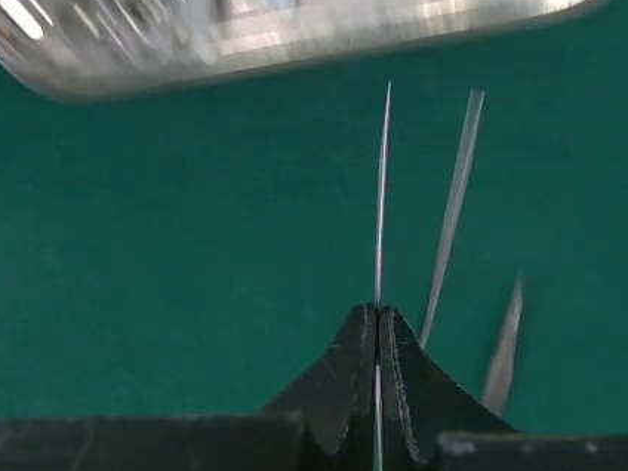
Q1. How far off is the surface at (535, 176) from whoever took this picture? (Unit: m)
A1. Around 0.221 m.

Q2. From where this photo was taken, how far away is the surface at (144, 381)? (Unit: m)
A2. 0.334 m.

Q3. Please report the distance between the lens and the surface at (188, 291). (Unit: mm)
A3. Around 293 mm.

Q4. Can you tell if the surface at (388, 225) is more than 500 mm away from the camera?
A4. No

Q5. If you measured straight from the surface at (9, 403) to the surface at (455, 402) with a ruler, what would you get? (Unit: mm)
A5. My estimate is 362 mm.

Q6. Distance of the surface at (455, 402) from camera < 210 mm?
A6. Yes

